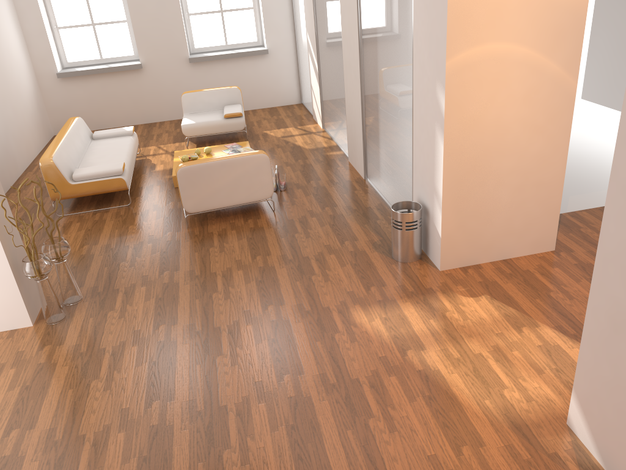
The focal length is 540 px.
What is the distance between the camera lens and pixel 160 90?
30.2ft

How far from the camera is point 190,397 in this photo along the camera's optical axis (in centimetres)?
327

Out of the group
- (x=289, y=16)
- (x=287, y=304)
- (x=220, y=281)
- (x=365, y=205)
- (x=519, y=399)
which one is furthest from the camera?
(x=289, y=16)

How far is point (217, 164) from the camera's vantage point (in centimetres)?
519

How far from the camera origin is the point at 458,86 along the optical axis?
3.68 meters

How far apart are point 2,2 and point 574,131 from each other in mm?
9536

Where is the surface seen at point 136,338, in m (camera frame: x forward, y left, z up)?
(3.84, 1.25, -0.73)

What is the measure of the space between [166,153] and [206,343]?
4622 mm

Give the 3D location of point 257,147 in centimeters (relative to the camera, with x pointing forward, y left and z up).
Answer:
(763, 79, 123)

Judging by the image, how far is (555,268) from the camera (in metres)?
4.21

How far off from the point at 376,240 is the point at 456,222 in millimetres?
904

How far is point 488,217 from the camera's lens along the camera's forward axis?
13.7ft

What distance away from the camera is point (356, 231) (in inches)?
199

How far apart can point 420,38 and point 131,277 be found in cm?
302

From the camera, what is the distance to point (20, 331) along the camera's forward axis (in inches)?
159

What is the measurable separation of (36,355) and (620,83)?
7.98 meters

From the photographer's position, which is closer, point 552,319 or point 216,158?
point 552,319

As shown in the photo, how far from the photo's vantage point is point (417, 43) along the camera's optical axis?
4.02 m

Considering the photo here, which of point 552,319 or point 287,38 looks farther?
point 287,38

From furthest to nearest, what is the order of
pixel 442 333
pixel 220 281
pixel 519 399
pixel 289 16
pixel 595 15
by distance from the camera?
pixel 289 16, pixel 595 15, pixel 220 281, pixel 442 333, pixel 519 399

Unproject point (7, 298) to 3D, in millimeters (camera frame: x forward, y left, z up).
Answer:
(3956, 2233, -462)

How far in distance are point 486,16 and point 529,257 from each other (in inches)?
76.0

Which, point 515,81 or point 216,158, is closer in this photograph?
point 515,81
